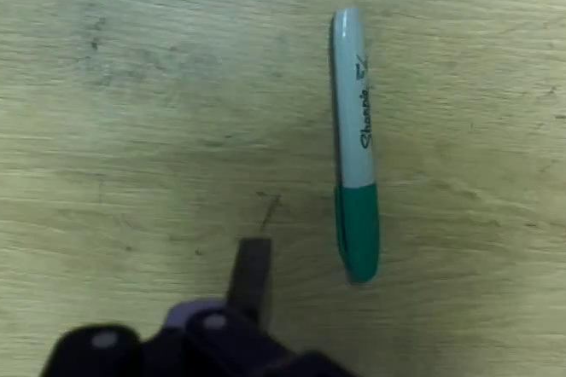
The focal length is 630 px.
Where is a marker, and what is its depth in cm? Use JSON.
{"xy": [358, 142], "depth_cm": 30.7}
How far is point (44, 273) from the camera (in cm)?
32.5
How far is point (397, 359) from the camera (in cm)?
36.4
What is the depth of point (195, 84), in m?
0.31
